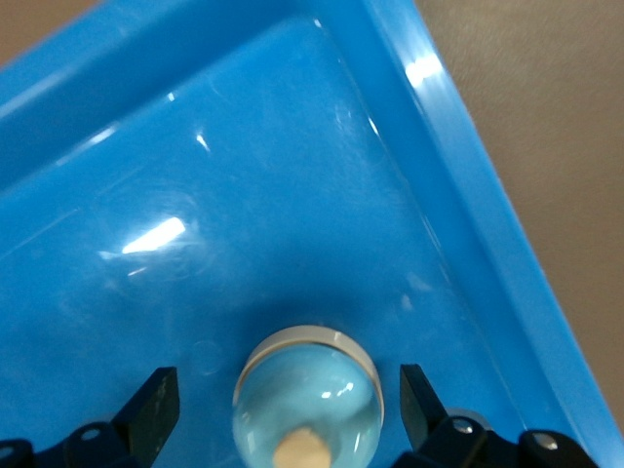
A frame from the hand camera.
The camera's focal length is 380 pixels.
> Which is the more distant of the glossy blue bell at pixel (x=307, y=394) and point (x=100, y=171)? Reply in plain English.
That's point (x=100, y=171).
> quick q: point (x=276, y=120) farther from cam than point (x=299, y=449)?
yes
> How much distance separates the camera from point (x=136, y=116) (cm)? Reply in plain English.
Roughly 16.0 centimeters.
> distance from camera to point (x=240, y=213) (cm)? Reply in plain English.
It's roughly 16.3 centimeters from the lens.
